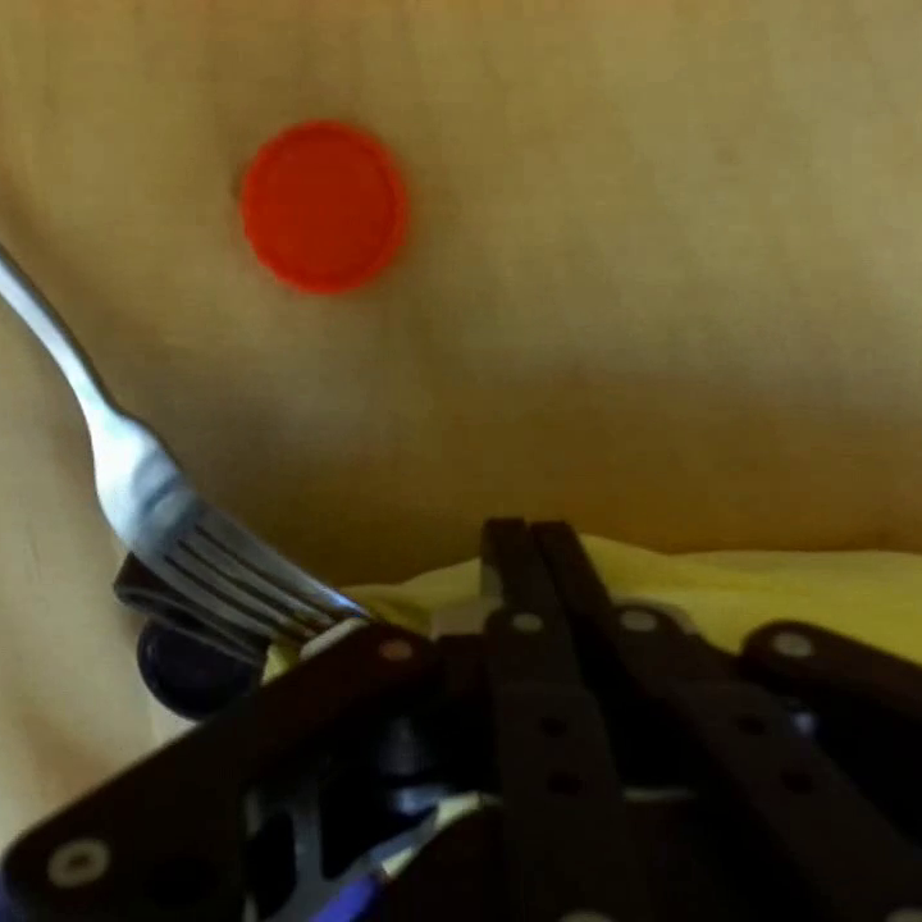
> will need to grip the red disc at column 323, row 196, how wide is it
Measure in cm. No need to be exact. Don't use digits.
Three centimetres
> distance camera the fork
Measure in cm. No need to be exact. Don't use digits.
Twenty centimetres
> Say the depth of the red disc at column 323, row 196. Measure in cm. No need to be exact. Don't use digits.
Eighteen centimetres
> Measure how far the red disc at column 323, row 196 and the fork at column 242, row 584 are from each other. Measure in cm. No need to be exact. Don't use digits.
Eight centimetres
